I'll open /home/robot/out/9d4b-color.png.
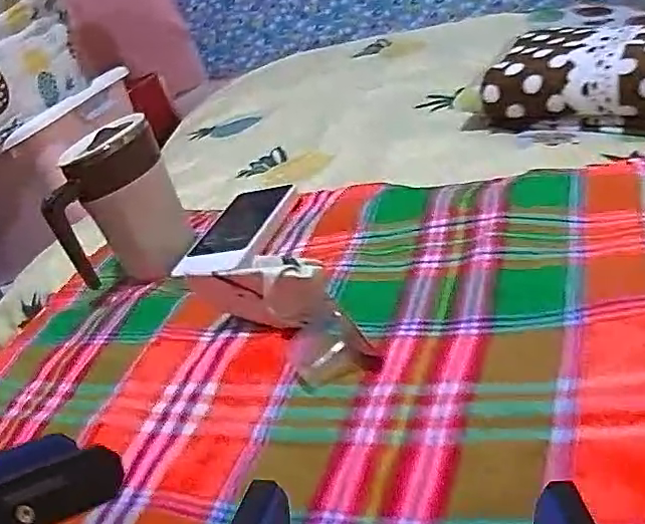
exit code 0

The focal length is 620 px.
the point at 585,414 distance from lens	25.7 centimetres
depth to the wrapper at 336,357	35.6 centimetres
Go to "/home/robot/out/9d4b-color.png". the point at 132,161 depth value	49.9 centimetres
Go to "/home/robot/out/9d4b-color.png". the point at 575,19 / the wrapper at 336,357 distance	112.2 centimetres
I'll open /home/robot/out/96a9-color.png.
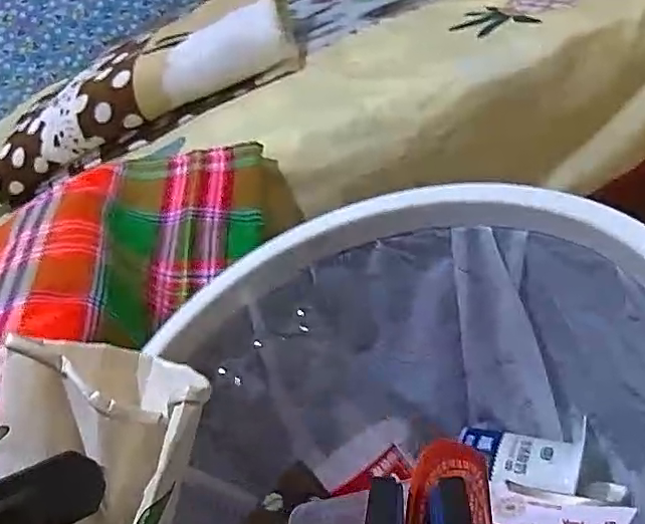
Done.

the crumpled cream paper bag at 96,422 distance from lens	16.0 centimetres
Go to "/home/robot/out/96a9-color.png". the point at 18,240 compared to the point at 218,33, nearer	the point at 18,240
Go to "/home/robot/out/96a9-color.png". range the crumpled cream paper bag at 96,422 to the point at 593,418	22.1 centimetres
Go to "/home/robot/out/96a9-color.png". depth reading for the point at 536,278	25.0 centimetres
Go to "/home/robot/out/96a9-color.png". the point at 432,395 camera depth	30.5 centimetres
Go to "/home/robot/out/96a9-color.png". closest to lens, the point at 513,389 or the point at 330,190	the point at 513,389
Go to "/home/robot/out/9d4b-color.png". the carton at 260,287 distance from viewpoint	38.3 centimetres
